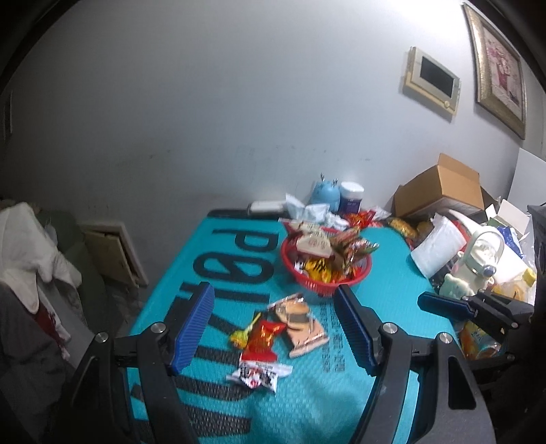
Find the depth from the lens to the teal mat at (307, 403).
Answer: Relative to the camera, the teal mat at (307, 403) sits at a depth of 20cm.
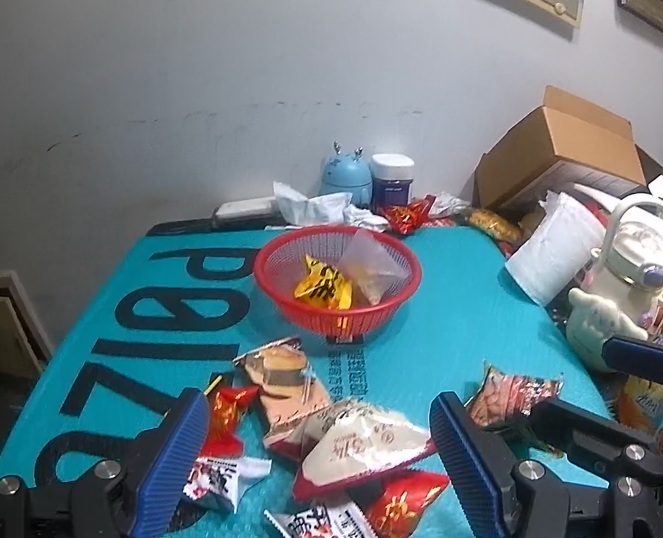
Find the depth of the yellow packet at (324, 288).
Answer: Relative to the camera, the yellow packet at (324, 288) sits at a depth of 39cm.
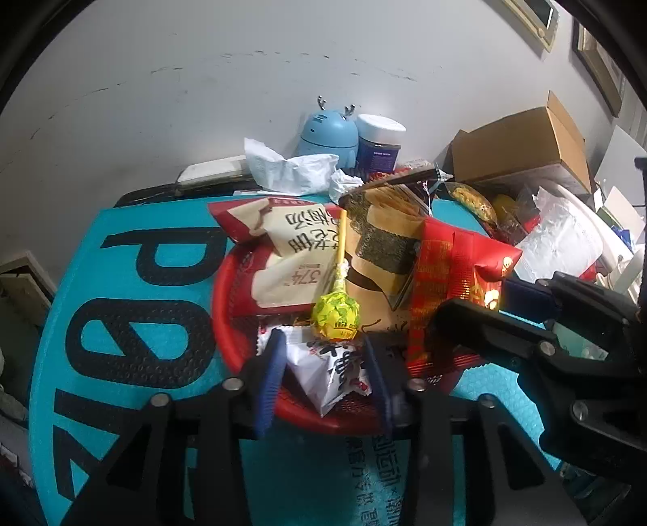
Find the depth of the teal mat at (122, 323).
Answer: Relative to the camera, the teal mat at (122, 323) sits at a depth of 17cm.
